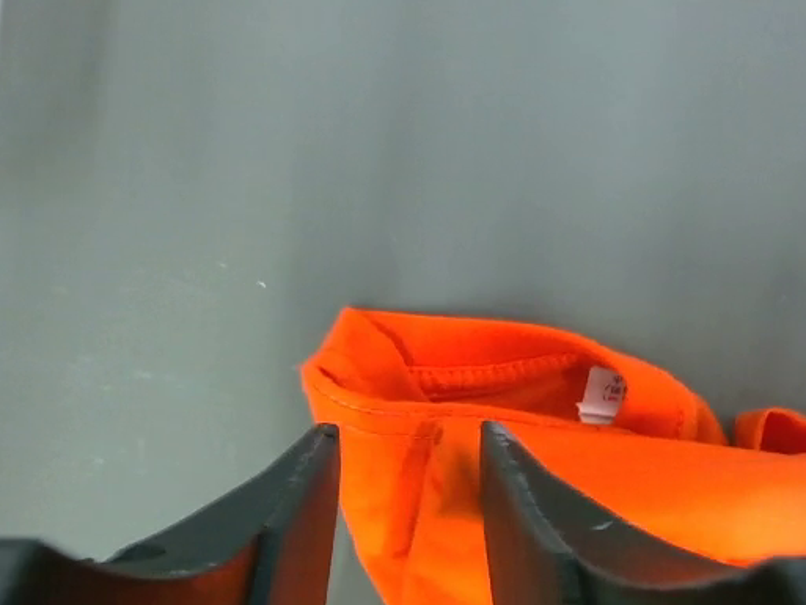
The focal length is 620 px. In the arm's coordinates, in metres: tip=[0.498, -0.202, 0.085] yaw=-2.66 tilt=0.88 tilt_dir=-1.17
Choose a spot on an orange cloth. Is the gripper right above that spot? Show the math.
Orange cloth: pixel (407, 385)
Spot straight below the gripper: (407, 437)
Gap right in the image ≈ 0.002 m
Gap up in the image ≈ 0.011 m
Image right, in the arm's axes = (cos(yaw), sin(yaw)) = (cos(-2.66), sin(-2.66)) = (-0.886, -0.463)
Image up, in the arm's axes = (-sin(yaw), cos(yaw)) = (0.463, -0.886)
Move = gap right × image right + gap up × image up = 0.002 × (-0.886, -0.463) + 0.011 × (0.463, -0.886) = (0.003, -0.011) m
Goal = tip + move = (0.498, -0.202) + (0.003, -0.011) = (0.501, -0.213) m
Distance to move = √(0.003² + (-0.011)²) = 0.011 m
Lined up (within 0.02 m)? 0.011 < 0.02, so yes
